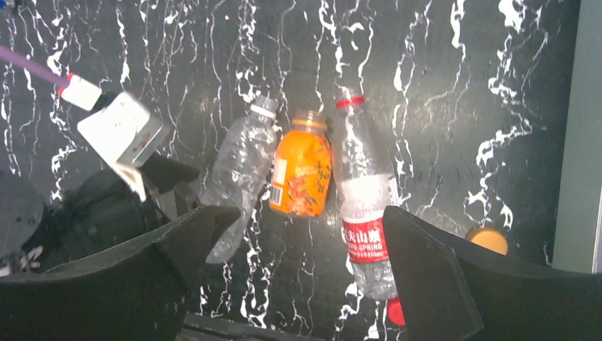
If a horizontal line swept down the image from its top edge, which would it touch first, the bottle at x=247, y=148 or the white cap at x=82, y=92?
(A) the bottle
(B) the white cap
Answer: B
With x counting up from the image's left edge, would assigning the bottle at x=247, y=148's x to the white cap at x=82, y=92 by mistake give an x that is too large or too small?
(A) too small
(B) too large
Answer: B
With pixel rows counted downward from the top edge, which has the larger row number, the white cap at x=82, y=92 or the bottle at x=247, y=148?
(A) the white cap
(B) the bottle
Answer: B
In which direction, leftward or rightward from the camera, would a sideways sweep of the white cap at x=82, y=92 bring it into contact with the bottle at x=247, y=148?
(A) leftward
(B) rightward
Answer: B
